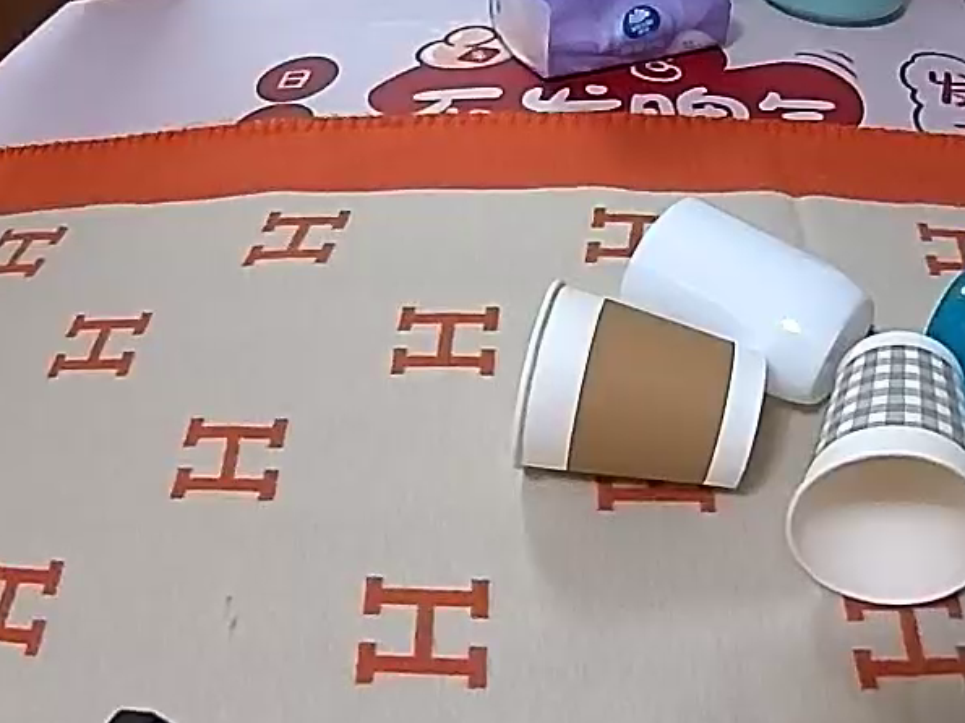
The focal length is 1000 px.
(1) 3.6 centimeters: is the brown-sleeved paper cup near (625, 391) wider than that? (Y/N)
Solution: Y
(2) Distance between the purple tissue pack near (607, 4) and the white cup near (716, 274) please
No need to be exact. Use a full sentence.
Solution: The 3D distance between the purple tissue pack near (607, 4) and the white cup near (716, 274) comes to 29 centimeters.
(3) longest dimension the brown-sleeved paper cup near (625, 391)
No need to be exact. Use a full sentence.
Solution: The actual length of the brown-sleeved paper cup near (625, 391) is close to 8 centimeters.
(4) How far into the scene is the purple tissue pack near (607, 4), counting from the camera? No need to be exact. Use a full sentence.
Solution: The distance between the lens and the purple tissue pack near (607, 4) is 59 centimeters.
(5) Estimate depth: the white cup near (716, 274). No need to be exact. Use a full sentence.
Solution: The white cup near (716, 274) sits 40 centimeters from the camera.
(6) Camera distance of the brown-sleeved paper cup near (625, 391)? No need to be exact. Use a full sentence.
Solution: The range from the camera to the brown-sleeved paper cup near (625, 391) is 35 centimeters.
